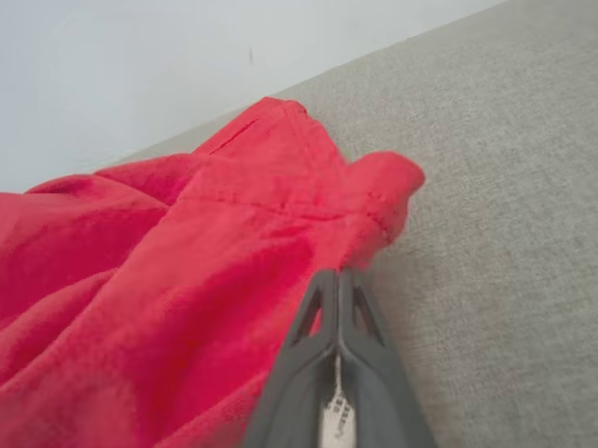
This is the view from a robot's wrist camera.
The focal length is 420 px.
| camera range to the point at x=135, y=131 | 61 cm |
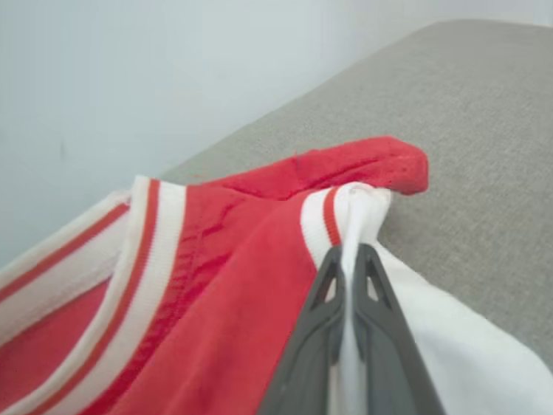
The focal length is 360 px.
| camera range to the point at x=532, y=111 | 24 cm |
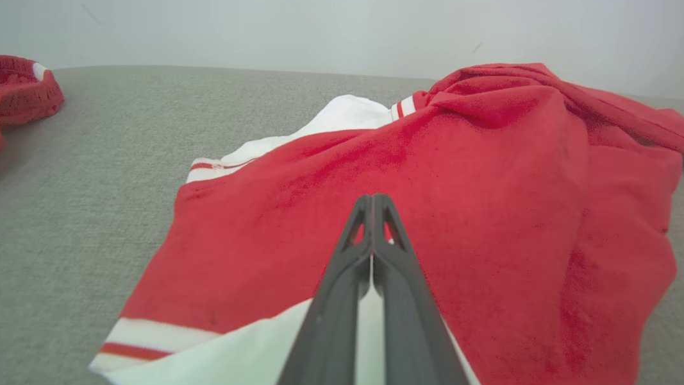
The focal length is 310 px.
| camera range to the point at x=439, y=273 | 13 cm |
